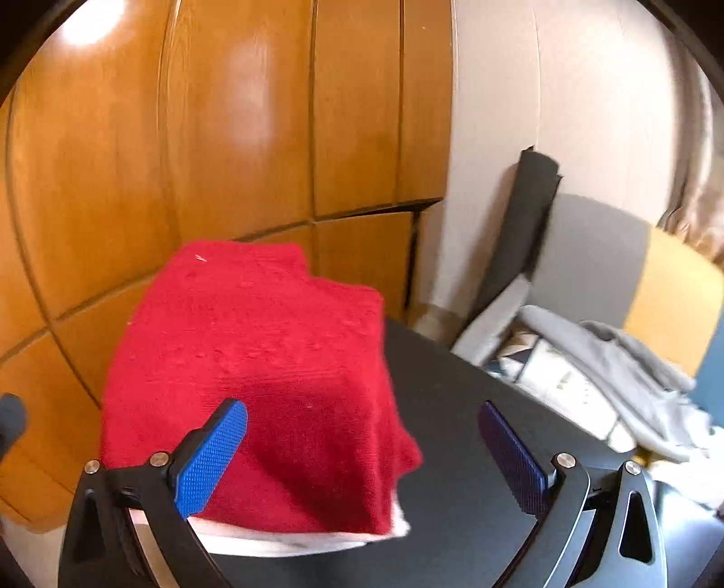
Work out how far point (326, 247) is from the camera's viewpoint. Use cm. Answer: 84.0 cm.
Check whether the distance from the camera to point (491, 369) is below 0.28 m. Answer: No.
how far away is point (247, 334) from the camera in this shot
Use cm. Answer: 20.3 cm.
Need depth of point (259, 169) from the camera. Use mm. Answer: 597 mm.
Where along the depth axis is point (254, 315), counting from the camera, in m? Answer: 0.216 m.
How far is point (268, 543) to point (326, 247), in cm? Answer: 78.1 cm.
